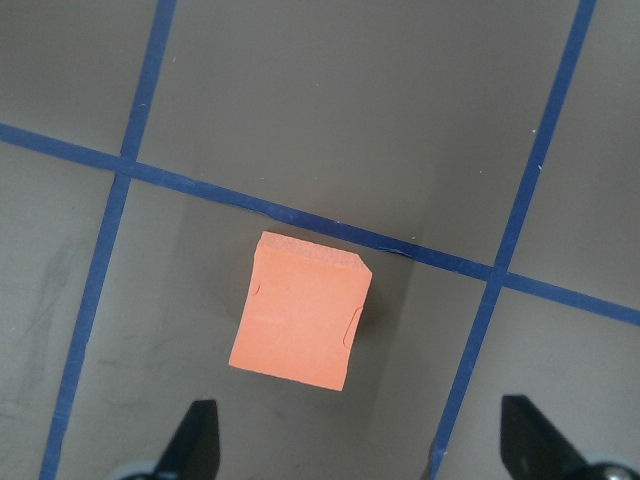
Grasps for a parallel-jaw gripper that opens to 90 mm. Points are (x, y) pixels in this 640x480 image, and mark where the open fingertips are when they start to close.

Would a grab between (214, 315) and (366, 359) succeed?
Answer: Yes

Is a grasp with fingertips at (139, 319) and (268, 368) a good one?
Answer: No

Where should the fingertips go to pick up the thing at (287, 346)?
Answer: [[230, 287], [368, 319]]

